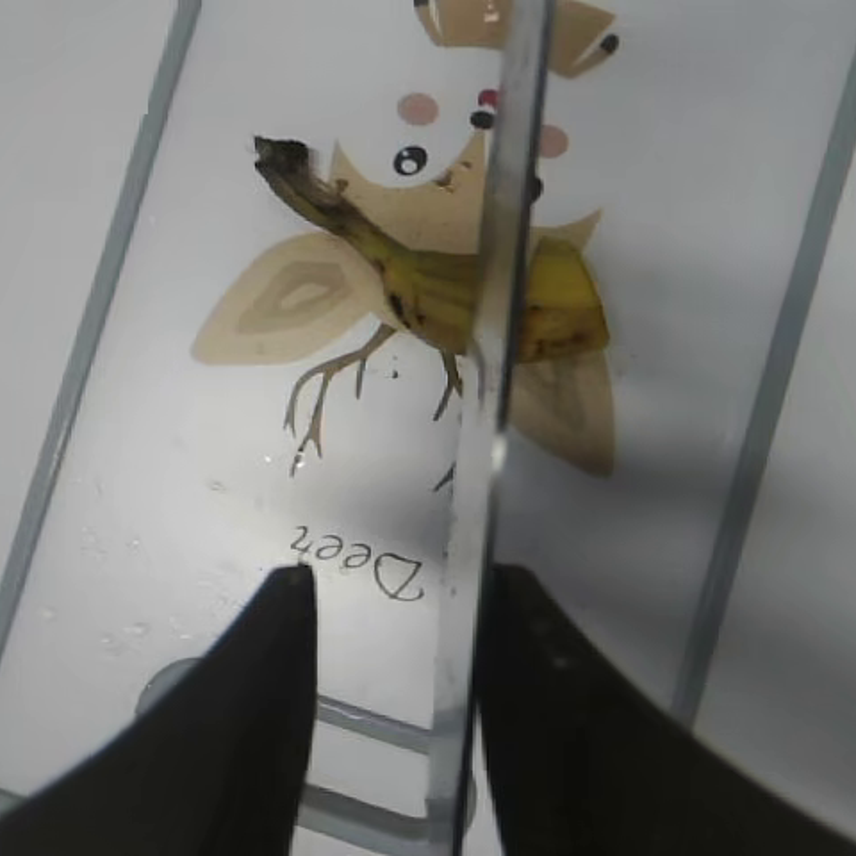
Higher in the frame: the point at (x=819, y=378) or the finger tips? the point at (x=819, y=378)
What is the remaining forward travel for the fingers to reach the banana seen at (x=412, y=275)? approx. 0.149 meters
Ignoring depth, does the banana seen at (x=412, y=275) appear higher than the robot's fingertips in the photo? yes
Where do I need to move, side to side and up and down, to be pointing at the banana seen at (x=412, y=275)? right by 0.006 meters, up by 0.018 meters
